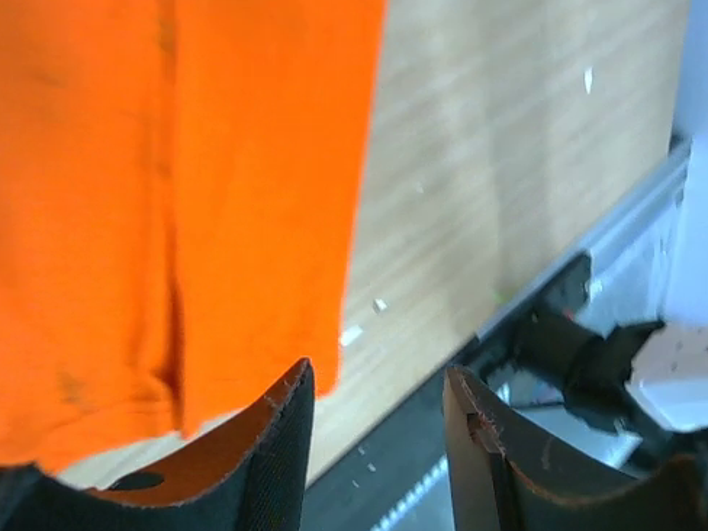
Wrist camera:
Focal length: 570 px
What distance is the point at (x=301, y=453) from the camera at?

0.12 metres.

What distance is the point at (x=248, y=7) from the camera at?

0.25 metres.

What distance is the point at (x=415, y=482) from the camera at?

0.49 metres.

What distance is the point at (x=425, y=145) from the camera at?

0.35 metres.

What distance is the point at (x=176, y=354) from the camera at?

0.28 metres.

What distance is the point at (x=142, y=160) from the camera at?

0.24 metres.

